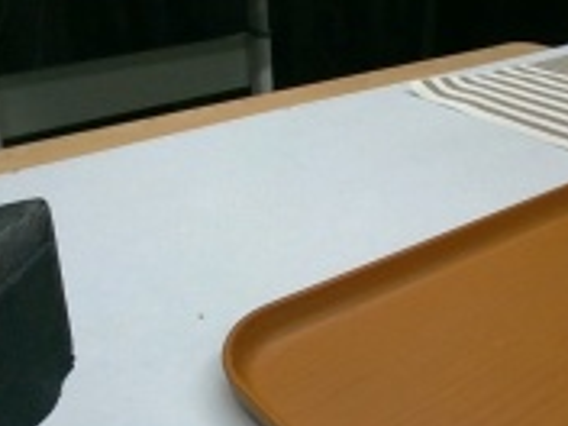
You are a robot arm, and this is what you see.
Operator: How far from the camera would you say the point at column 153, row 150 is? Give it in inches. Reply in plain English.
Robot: Seen from the camera, the point at column 153, row 150 lies at a depth of 18.7 inches.
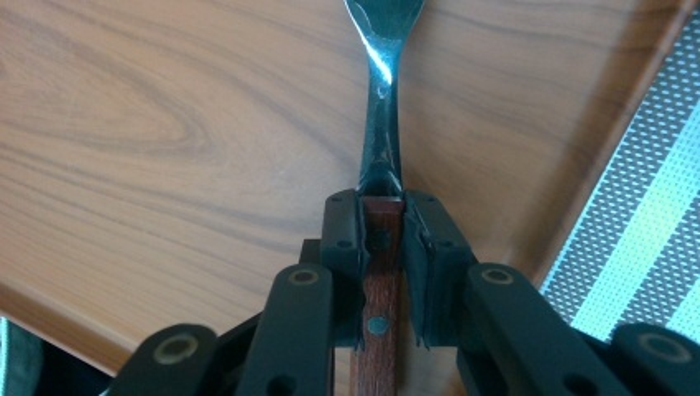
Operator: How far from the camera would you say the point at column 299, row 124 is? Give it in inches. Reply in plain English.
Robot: Seen from the camera, the point at column 299, row 124 lies at a depth of 4.9 inches.
